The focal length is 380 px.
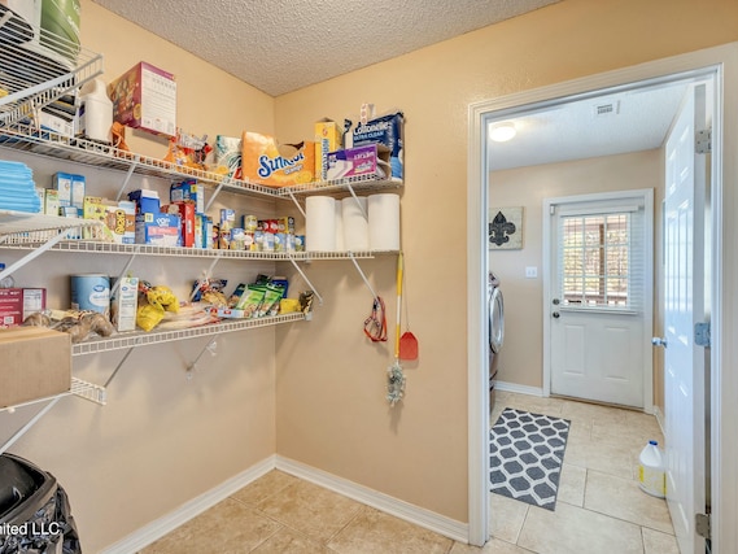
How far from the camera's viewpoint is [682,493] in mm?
1742

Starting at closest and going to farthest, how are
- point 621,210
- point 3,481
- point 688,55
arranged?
point 3,481 → point 688,55 → point 621,210

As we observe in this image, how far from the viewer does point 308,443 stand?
236 cm

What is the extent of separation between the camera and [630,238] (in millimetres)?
3699

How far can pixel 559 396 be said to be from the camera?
13.1 ft

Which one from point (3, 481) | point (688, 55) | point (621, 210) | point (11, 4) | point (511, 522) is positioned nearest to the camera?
point (11, 4)

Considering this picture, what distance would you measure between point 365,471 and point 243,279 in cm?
129

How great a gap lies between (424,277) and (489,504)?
48.1 inches

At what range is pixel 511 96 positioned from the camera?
1708 millimetres

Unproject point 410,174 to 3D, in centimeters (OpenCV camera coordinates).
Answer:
(21, -52, 196)

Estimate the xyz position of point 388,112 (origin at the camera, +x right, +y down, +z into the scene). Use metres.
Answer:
(0.10, -0.81, 1.91)

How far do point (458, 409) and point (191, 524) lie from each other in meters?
1.45

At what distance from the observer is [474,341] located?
5.96 ft

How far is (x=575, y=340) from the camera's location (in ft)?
12.8

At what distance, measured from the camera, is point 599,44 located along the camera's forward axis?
1550mm

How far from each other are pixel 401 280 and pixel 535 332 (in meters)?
2.66

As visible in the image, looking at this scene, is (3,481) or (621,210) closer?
(3,481)

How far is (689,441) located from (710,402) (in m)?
0.27

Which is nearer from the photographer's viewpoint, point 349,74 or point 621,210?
point 349,74

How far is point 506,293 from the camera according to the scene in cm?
420

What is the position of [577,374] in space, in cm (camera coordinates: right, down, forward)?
(208, 97, 388)

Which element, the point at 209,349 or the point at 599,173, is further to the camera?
the point at 599,173

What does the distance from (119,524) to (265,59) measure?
7.64 feet
